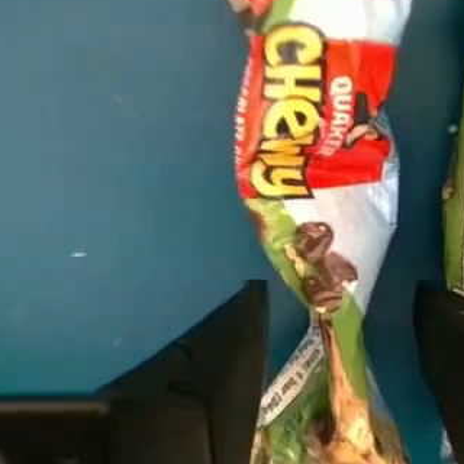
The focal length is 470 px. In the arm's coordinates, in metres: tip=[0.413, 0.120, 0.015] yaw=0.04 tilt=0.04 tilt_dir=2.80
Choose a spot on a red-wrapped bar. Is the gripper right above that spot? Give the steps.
Red-wrapped bar: pixel (318, 173)
Spot straight below the gripper: (343, 297)
Error right in the picture ≈ -0.007 m
Error up in the picture ≈ 0.033 m
Picture right, in the arm's axes = (cos(yaw), sin(yaw)) = (cos(0.04), sin(0.04)) = (0.999, 0.040)
Picture up, in the arm's axes = (-sin(yaw), cos(yaw)) = (-0.040, 0.999)
Move = error right · picture right + error up · picture up = -0.007 · (0.999, 0.040) + 0.033 · (-0.040, 0.999) = (-0.008, 0.033) m
Goal = tip + move = (0.413, 0.120) + (-0.008, 0.033) = (0.405, 0.153) m
Length of the move = √((-0.008)² + 0.033²) = 0.034 m
Lined up (within 0.02 m)? 0.034 ≥ 0.02, so no
